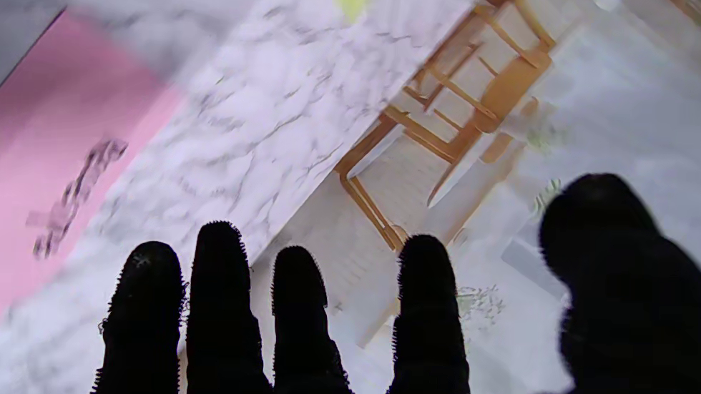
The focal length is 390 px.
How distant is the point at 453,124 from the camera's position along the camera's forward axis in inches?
25.82

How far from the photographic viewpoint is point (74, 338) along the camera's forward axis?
0.879ft

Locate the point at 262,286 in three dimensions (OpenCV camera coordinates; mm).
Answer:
(-121, 122, 528)

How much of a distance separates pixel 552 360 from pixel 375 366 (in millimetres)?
234

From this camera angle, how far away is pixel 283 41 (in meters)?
0.243

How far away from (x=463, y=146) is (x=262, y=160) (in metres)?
0.413

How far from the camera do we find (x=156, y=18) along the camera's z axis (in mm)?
159

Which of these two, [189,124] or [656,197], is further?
[656,197]

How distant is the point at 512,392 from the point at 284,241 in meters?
0.365

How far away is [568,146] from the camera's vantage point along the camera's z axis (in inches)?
25.26

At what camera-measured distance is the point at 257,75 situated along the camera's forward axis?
244mm

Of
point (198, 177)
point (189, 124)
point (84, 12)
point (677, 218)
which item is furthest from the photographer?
point (677, 218)

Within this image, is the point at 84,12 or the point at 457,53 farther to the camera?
the point at 457,53

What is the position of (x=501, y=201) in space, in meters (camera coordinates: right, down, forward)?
(0.229, 0.007, 0.617)

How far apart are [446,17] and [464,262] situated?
336 millimetres

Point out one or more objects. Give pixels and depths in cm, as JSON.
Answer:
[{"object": "receipt", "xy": [10, 202], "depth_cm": 15.7}]

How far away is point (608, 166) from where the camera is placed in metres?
0.626

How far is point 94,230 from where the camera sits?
0.698 ft
